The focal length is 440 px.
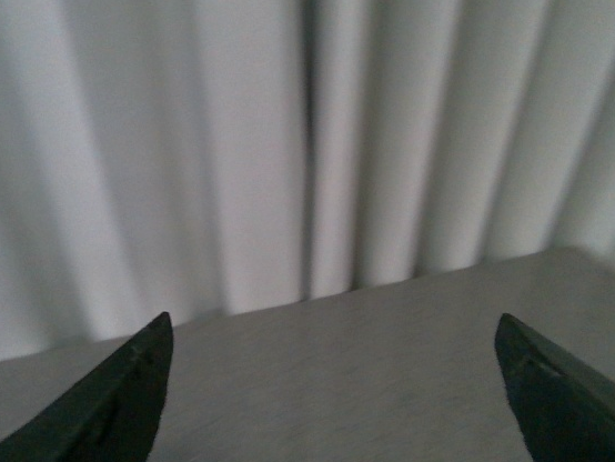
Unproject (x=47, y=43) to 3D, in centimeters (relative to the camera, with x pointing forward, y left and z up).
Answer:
(40.1, 24.5, 17.6)

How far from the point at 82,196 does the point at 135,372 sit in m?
0.472

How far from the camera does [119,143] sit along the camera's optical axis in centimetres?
46.4

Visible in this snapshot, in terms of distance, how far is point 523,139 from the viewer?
648mm

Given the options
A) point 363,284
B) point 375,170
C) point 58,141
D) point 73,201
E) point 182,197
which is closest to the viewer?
point 58,141

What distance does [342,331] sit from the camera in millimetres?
668

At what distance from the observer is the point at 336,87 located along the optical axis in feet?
1.654

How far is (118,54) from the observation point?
427mm

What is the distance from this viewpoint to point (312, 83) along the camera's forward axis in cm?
51.5

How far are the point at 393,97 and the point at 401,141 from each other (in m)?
0.060

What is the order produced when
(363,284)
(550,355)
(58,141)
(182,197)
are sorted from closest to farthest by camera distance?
(550,355) → (58,141) → (182,197) → (363,284)

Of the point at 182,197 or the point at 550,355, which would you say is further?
the point at 182,197

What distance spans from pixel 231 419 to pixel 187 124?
0.357m

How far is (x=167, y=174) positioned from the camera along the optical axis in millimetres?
520

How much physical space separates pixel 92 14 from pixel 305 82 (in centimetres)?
22.9

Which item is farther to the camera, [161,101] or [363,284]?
[363,284]

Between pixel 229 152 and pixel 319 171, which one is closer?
pixel 229 152

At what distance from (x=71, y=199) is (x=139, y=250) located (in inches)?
3.86

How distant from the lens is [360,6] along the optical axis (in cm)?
45.9

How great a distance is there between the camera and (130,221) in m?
0.513

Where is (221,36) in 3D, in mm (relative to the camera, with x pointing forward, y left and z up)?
(452, 89, 203)

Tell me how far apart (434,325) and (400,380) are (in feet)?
0.420

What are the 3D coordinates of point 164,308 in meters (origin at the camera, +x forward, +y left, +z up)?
(0.609, 0.199, -0.108)
